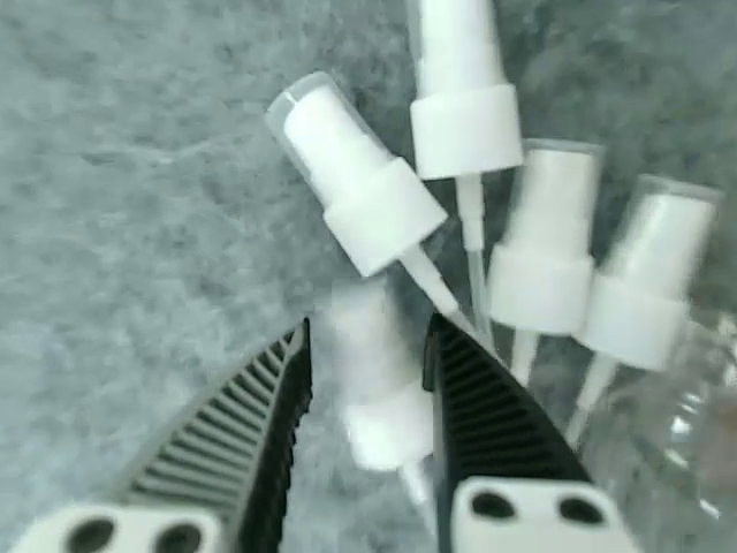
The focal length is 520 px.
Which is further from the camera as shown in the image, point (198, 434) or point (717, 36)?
point (717, 36)

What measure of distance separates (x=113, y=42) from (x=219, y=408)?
9.9 cm

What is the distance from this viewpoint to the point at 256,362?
11.4 cm

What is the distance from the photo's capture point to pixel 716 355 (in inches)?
5.36

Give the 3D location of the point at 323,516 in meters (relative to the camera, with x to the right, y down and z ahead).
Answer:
(-0.013, 0.070, 0.154)

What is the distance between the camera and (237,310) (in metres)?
0.144

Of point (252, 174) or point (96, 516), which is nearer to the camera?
point (96, 516)

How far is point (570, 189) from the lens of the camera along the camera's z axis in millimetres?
118

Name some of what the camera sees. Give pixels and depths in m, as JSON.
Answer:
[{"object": "carpet", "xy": [139, 207], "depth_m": 0.140}]

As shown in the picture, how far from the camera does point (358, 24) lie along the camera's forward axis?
13.3 centimetres

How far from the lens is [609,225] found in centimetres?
14.0

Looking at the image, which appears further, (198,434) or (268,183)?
(268,183)

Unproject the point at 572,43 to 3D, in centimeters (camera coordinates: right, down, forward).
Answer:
(5.2, -6.0, 13.3)

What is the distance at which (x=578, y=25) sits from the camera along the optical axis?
13.2 centimetres

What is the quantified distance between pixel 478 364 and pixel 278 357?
0.045m

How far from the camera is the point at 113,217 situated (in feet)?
0.460

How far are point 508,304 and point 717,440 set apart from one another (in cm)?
7.1

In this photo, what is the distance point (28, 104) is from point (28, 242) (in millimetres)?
36
